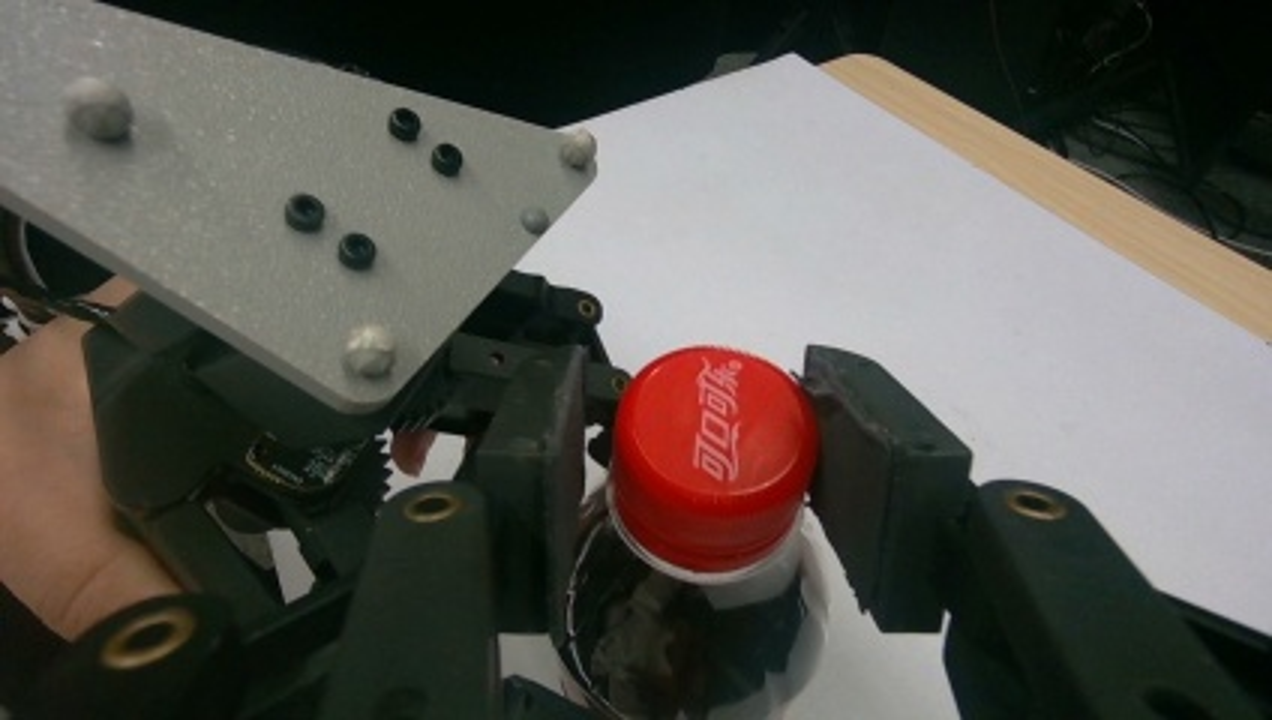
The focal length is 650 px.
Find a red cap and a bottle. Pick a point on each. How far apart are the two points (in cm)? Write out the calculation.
Red cap: at (712, 463), depth ≈ 10.5 cm
Bottle: at (694, 601), depth ≈ 12.0 cm
Gap across the image ≈ 2.8 cm
Depth gap = 12.0 - 10.5 = 1.5 cm
Total distance = √(gap across the image² + depth gap²) = √(2.8² + 1.5²) = 3.2 cm
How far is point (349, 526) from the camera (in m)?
0.101
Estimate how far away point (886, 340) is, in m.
0.360
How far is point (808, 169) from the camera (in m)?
0.459
